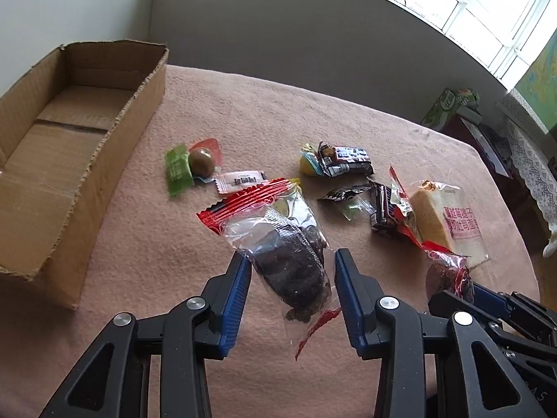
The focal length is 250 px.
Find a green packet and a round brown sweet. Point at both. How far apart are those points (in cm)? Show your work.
Green packet: pixel (178, 174), depth ≈ 19.4 cm
Round brown sweet: pixel (202, 162), depth ≈ 20.5 cm
Gap across the image ≈ 2.0 cm
Depth gap = 20.5 - 19.4 = 1.1 cm
Straight-line distance = √(gap across the image² + depth gap²) = √(2.0² + 1.1²) = 2.3 cm
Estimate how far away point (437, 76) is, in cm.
80.6
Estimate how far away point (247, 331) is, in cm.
14.6
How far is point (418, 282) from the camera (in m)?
0.218
